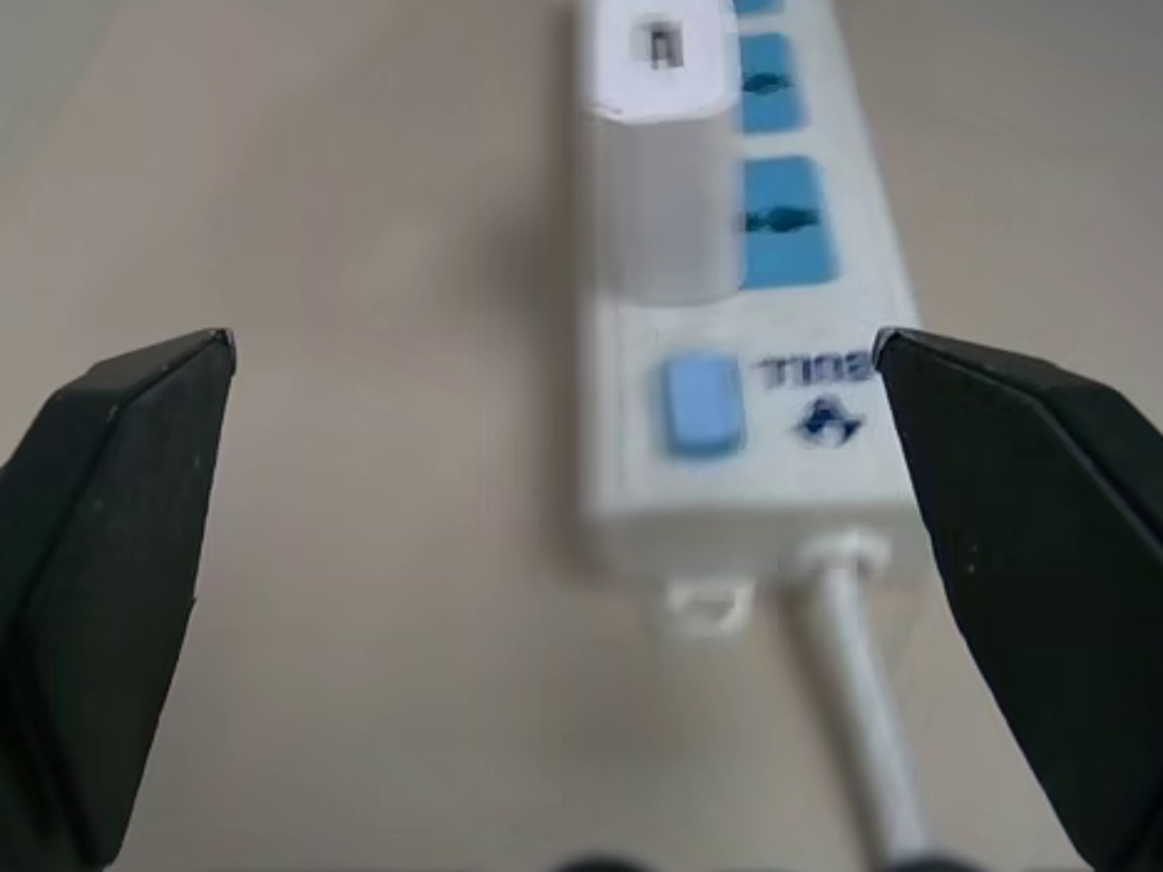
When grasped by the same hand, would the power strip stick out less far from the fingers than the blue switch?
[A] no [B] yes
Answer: [A] no
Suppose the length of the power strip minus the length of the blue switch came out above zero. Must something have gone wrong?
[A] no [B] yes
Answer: [A] no
